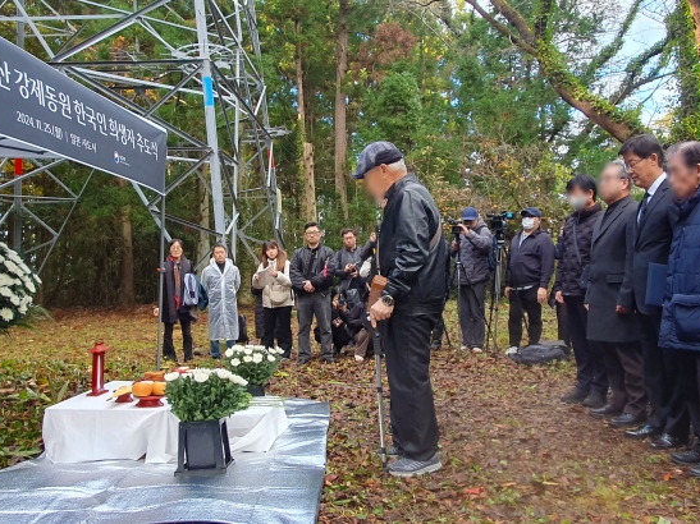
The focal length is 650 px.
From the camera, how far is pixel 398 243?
146 inches

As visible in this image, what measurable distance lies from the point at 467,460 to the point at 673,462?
47.6 inches

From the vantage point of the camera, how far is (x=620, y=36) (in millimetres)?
17463

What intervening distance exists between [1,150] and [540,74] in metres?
16.8

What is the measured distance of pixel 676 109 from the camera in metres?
11.6

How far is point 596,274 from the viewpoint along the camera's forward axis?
4.80 m

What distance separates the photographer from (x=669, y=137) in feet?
37.1

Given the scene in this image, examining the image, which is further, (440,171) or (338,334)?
(440,171)

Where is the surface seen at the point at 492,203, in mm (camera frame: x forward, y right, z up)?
(16260, 3585, 1468)

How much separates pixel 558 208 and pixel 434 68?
507 inches

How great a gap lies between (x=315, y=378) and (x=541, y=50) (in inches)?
395

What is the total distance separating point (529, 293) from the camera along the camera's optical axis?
764cm

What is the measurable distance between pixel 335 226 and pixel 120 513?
58.2 feet

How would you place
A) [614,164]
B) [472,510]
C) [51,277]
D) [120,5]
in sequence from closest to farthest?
[472,510]
[614,164]
[120,5]
[51,277]

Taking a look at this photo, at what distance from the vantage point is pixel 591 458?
3.98 meters

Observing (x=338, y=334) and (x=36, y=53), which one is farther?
(x=36, y=53)

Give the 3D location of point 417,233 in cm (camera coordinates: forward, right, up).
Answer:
(367, 39, 16)

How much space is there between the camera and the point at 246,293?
1911 centimetres

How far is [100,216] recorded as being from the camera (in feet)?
54.0

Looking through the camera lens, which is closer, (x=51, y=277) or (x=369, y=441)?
(x=369, y=441)

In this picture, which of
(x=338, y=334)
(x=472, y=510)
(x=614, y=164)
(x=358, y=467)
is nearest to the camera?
(x=472, y=510)

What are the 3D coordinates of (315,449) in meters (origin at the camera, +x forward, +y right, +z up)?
(4.17, -0.22, -1.20)

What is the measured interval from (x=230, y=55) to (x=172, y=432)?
949 centimetres
